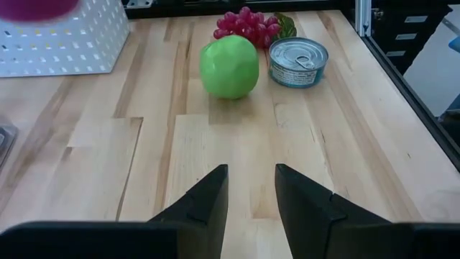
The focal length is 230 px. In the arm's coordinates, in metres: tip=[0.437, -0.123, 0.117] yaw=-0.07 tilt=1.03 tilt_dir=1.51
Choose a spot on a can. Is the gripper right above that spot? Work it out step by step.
Can: at (299, 56)
Where the gripper would land: (245, 243)
Gap right in the picture ≈ 0.086 m
Gap up in the picture ≈ 0.248 m
Picture right, in the arm's axes = (cos(yaw), sin(yaw)) = (cos(-0.07), sin(-0.07)) = (0.998, -0.070)
Picture up, in the arm's axes = (-sin(yaw), cos(yaw)) = (0.070, 0.998)
Move = gap right × picture right + gap up × picture up = 0.086 × (0.998, -0.070) + 0.248 × (0.070, 0.998) = (0.103, 0.241) m
Target = tip + move = (0.437, -0.123) + (0.103, 0.241) = (0.540, 0.118) m
Distance to move = √(0.103² + 0.241²) = 0.262 m
Lined up (within 0.02 m)? 0.262 ≥ 0.02, so no
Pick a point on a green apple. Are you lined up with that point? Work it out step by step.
Green apple: at (228, 58)
Where the gripper would land: (245, 243)
Gap right in the picture ≈ -0.016 m
Gap up in the picture ≈ 0.187 m
Picture right, in the arm's axes = (cos(yaw), sin(yaw)) = (cos(-0.07), sin(-0.07)) = (0.998, -0.070)
Picture up, in the arm's axes = (-sin(yaw), cos(yaw)) = (0.070, 0.998)
Move = gap right × picture right + gap up × picture up = -0.016 × (0.998, -0.070) + 0.187 × (0.070, 0.998) = (-0.003, 0.188) m
Target = tip + move = (0.437, -0.123) + (-0.003, 0.188) = (0.434, 0.065) m
Distance to move = √((-0.003)² + 0.188²) = 0.188 m
Lined up (within 0.02 m)? 0.188 ≥ 0.02, so no
